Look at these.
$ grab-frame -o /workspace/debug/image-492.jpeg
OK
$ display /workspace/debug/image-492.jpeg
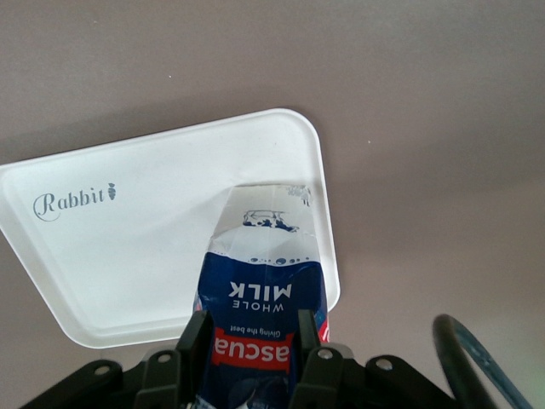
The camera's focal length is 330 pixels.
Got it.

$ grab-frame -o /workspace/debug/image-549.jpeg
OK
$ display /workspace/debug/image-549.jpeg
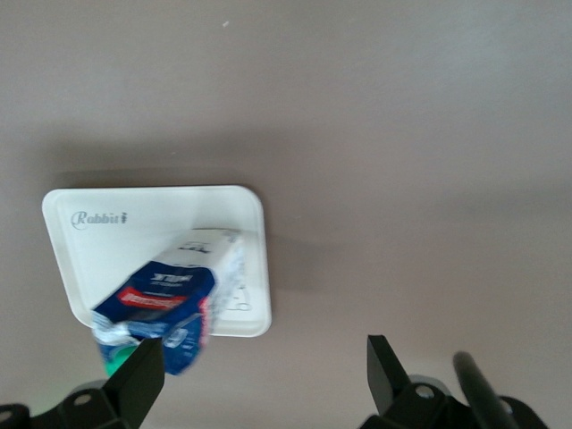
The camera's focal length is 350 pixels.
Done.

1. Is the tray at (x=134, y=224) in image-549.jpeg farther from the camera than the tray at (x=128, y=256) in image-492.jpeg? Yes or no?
Yes.
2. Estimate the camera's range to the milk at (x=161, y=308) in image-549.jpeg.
Approx. 28.1 cm.
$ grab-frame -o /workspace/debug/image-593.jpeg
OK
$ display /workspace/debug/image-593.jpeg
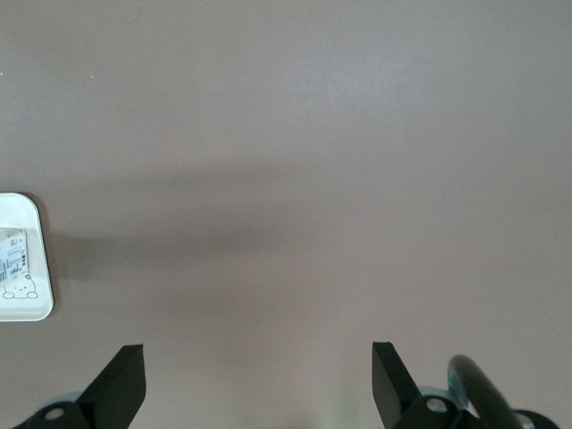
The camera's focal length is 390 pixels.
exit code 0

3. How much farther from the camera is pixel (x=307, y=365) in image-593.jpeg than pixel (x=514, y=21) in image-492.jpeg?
42.5 cm.
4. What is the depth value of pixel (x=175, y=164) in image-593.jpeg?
Approx. 58.9 cm.
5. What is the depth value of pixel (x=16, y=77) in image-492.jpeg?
Approx. 26.0 cm.
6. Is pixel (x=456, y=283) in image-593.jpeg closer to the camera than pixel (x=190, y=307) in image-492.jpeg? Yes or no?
No.
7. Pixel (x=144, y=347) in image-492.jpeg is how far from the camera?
Approx. 38.1 cm.
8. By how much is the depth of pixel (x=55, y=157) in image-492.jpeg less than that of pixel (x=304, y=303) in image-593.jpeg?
36.0 cm.
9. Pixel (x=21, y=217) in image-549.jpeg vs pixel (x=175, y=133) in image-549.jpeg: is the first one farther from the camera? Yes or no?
Yes.
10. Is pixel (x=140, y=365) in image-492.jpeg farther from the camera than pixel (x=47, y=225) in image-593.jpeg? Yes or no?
No.
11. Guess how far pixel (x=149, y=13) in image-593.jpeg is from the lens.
Approx. 53.8 cm.
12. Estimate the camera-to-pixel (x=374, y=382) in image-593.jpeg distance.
Approx. 14.4 cm.
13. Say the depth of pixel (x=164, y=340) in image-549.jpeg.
Approx. 26.8 cm.
